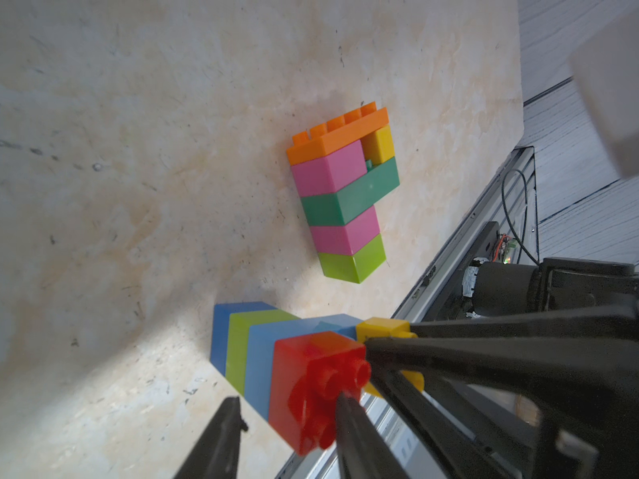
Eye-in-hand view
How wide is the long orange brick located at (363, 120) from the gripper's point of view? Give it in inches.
0.7 in
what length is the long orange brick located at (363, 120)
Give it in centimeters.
6.6 cm
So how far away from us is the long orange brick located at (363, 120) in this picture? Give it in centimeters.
15.1 cm
